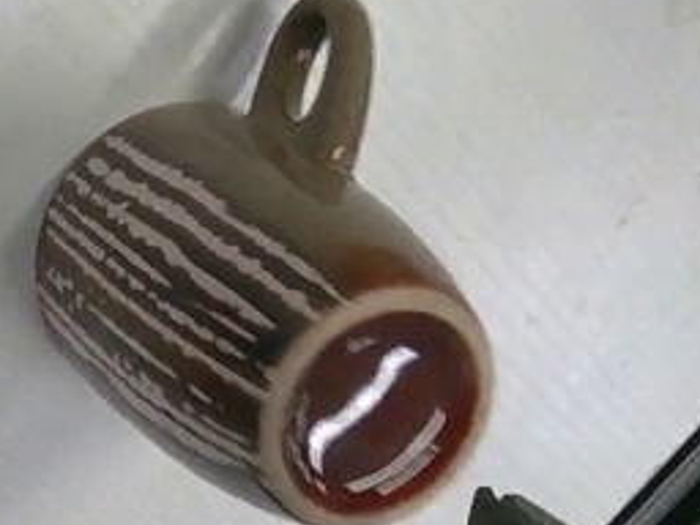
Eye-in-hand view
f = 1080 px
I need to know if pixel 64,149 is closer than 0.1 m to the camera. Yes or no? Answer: no
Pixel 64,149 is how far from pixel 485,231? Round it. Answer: 0.11 m
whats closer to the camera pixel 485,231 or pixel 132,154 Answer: pixel 132,154
